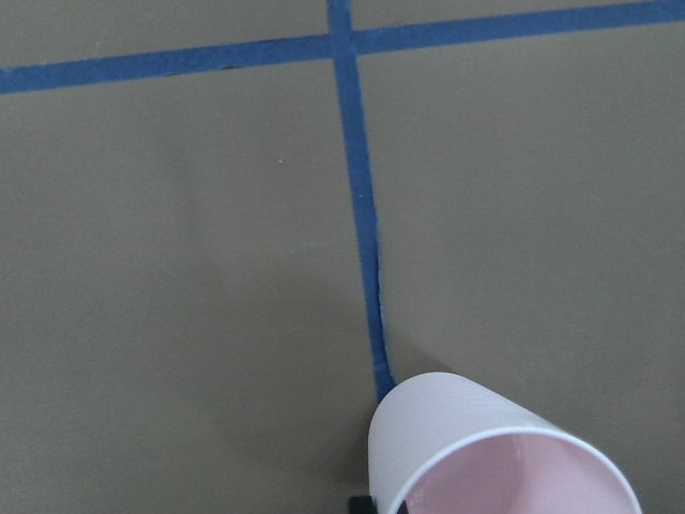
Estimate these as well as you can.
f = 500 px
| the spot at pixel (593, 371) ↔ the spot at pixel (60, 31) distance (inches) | 10.9 |
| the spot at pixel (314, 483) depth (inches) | 8.8 |
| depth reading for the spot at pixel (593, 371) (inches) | 9.2 |
